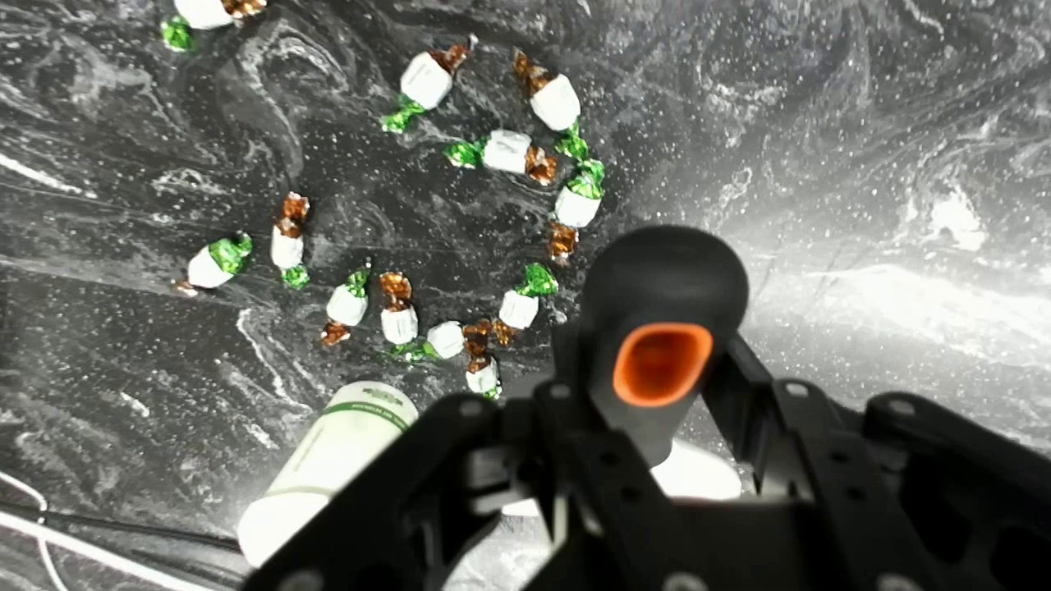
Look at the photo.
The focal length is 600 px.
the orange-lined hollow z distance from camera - 14.9cm
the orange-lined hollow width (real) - 2.2cm
